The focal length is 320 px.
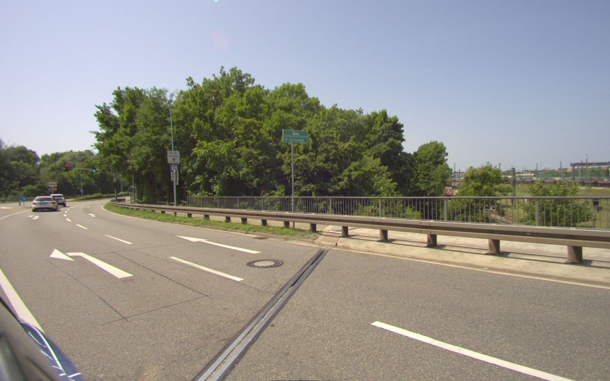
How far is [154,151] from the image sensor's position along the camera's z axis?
27910mm

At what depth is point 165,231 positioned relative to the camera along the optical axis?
43.7ft

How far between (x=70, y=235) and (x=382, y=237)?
11.9 metres

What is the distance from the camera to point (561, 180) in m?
20.0

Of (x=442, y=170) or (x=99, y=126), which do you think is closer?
(x=99, y=126)

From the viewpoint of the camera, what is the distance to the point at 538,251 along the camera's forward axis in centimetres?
660

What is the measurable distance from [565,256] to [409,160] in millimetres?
46601

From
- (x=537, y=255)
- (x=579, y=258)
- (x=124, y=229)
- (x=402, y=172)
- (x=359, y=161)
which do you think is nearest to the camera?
(x=579, y=258)

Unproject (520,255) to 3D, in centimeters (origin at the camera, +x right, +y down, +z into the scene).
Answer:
(445, 129, 640)

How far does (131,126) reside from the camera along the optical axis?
32250 millimetres

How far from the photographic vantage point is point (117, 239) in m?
11.0

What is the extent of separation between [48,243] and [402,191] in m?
46.6

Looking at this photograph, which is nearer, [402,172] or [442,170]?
[402,172]

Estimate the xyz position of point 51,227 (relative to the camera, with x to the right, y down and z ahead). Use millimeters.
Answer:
(-12852, 1891, 16362)

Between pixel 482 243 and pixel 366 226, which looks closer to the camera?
pixel 482 243

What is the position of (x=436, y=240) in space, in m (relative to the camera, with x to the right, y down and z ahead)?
(3.23, 1.17, 7.53)

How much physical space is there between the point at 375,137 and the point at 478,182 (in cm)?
1969

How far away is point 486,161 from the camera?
37747 millimetres

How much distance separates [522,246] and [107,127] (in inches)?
1610

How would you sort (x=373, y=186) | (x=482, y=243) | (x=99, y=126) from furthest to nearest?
(x=99, y=126) → (x=373, y=186) → (x=482, y=243)

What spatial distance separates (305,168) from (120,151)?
73.9ft

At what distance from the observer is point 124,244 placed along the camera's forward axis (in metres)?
9.88

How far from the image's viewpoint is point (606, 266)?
5473 mm
